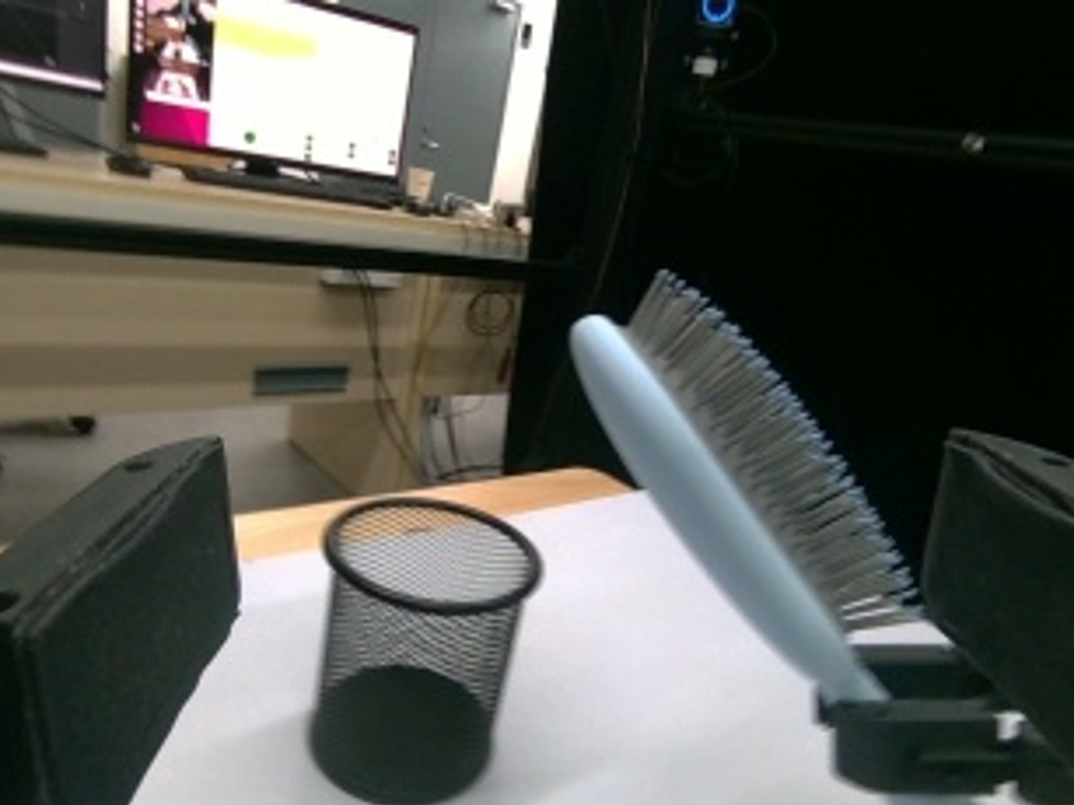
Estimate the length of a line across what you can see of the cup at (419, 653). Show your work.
Actual size ≈ 7.3 cm
Edges: (325, 646), (510, 660)
Size in the image = sqrt((510 - 325)^2 + (660 - 646)^2) = 186 px
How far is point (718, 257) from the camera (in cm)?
154.8
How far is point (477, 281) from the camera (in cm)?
178.2
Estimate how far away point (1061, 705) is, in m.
0.076
